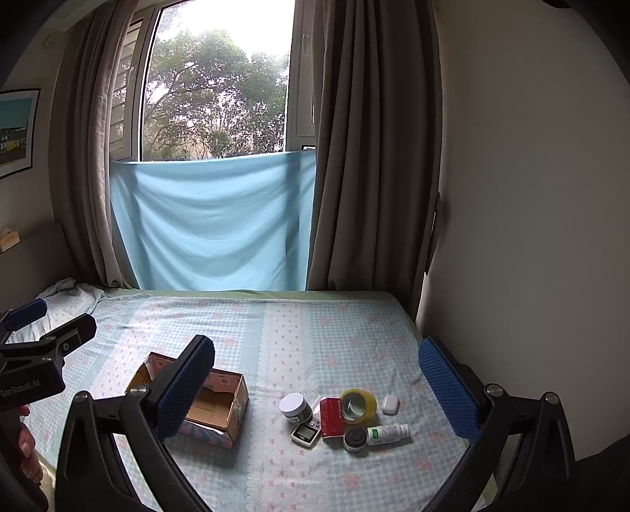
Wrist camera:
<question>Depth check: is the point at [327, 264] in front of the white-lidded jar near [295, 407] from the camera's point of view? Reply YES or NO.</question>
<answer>NO</answer>
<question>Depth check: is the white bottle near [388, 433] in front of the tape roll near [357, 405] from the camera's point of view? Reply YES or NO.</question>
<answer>YES</answer>
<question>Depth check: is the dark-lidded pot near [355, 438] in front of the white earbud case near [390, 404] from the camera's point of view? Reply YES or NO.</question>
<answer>YES</answer>
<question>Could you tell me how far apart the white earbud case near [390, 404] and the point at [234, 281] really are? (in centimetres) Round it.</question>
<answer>104 cm</answer>
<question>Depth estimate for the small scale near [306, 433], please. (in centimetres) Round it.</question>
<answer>50 cm</answer>
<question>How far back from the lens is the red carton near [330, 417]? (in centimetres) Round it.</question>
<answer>51 cm</answer>
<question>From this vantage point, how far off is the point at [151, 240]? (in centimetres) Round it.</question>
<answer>117 cm</answer>
